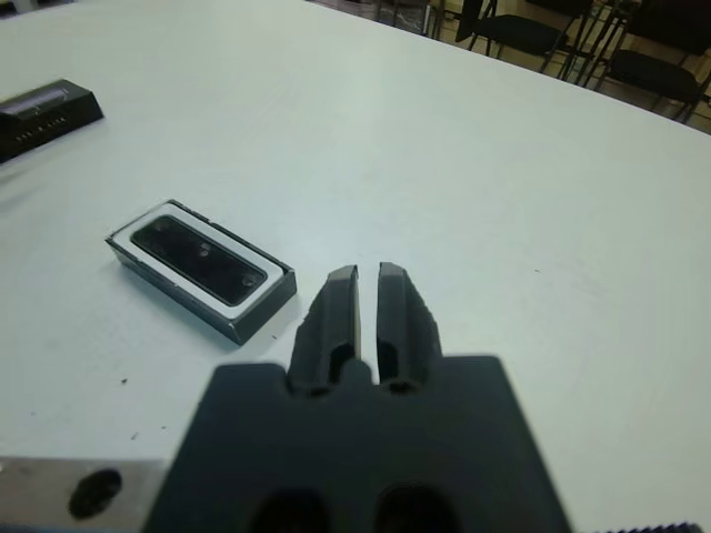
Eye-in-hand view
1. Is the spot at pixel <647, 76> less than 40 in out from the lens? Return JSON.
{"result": false}
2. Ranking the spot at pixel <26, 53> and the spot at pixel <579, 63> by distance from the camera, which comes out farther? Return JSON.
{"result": "spot at pixel <579, 63>"}
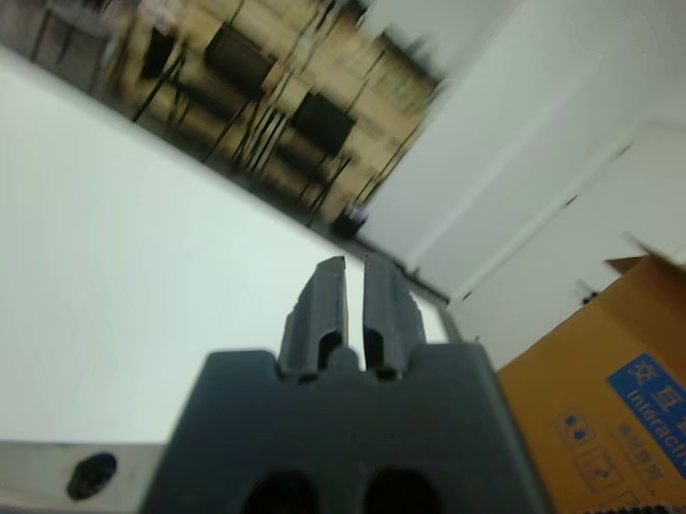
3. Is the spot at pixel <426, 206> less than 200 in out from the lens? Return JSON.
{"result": true}
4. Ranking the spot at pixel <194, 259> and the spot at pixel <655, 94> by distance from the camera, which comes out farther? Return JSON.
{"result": "spot at pixel <655, 94>"}
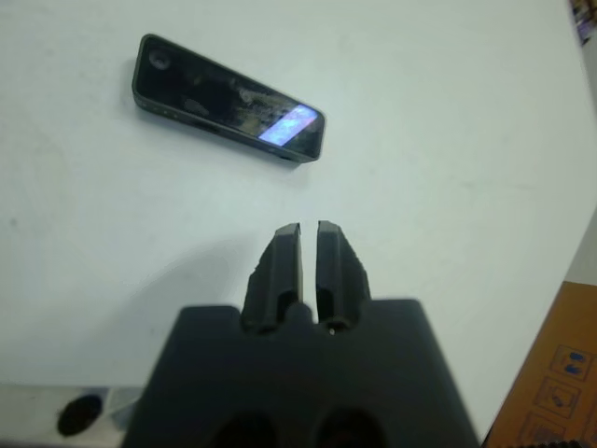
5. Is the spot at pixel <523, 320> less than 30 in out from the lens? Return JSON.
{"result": true}
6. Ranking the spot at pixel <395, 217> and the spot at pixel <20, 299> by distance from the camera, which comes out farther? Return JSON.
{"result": "spot at pixel <395, 217>"}
